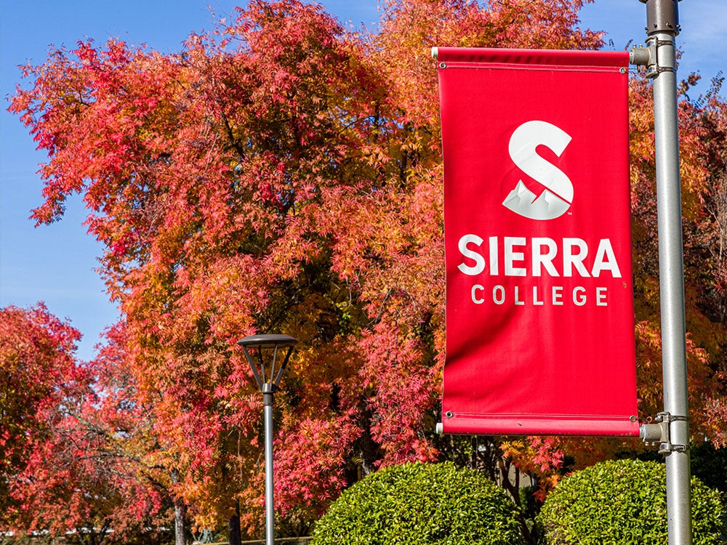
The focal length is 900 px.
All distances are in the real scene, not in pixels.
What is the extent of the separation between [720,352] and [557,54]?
16.4 m

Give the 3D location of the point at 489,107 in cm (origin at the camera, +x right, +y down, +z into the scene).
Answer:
(60, -79, 427)

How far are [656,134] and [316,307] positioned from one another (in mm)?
12747

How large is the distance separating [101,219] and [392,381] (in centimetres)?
685

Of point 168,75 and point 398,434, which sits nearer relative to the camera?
point 398,434

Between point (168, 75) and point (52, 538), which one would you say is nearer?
point (168, 75)

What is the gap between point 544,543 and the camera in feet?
49.3

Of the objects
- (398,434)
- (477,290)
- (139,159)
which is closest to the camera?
(477,290)

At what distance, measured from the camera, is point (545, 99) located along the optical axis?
4.27 meters

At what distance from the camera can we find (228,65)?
51.1 feet

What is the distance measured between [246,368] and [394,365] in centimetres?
241

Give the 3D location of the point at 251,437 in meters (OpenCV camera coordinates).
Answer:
(-2.00, 2.96, 16.16)

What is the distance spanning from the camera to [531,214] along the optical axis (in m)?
4.17

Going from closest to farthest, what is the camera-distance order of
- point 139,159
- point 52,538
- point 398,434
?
1. point 398,434
2. point 139,159
3. point 52,538

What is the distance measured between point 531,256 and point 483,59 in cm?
96

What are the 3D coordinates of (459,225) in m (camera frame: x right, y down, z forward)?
(0.44, -0.22, 4.17)

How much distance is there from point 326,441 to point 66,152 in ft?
25.2

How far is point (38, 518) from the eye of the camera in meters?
29.3

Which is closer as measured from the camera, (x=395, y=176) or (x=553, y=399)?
(x=553, y=399)

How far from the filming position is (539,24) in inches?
606

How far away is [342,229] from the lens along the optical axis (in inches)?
583

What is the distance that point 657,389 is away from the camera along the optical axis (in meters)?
14.0

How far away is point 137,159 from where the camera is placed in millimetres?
16625
